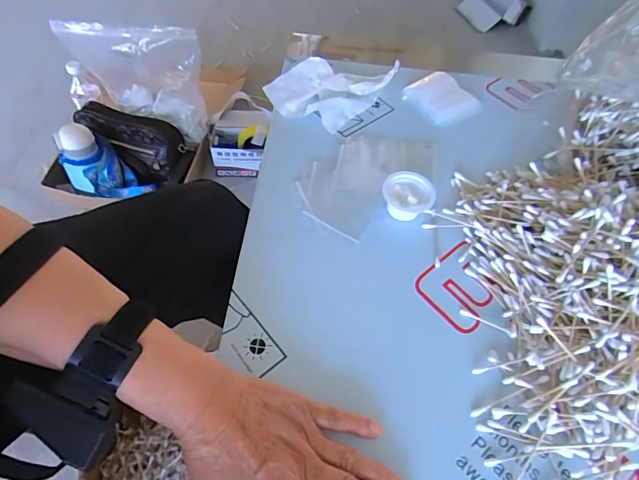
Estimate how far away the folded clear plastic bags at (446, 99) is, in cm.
53.8
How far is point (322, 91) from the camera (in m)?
0.507
